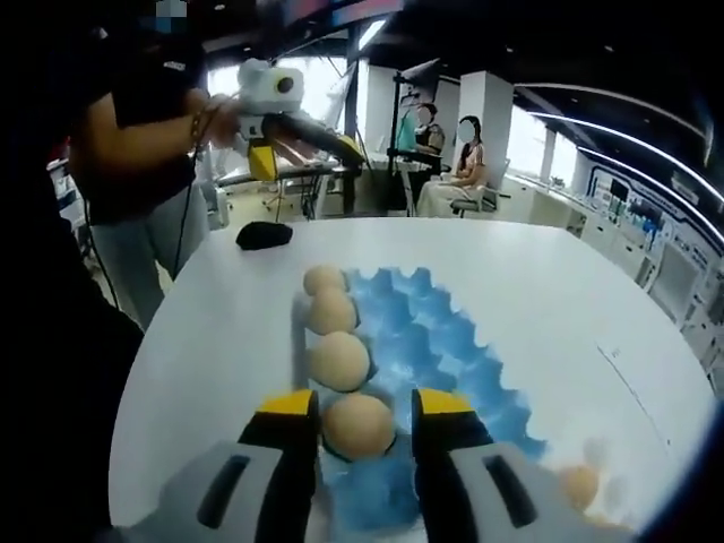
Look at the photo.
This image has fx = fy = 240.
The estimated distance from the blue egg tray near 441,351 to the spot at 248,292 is 0.227 m.
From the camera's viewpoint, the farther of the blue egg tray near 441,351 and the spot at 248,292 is the spot at 248,292.
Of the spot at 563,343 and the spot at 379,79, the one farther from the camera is the spot at 379,79.
